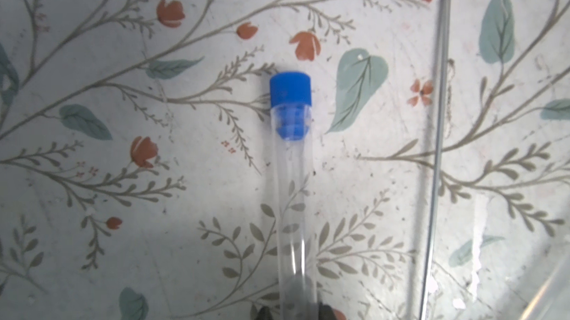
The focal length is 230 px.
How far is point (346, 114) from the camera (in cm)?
9.5
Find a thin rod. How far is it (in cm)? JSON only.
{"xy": [444, 7], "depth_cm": 9.2}
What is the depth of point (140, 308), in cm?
9.8
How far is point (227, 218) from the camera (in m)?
0.10
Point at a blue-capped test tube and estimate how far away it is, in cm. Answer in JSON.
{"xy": [302, 303], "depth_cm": 9.4}
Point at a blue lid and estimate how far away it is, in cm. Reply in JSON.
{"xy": [286, 95], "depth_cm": 8.5}
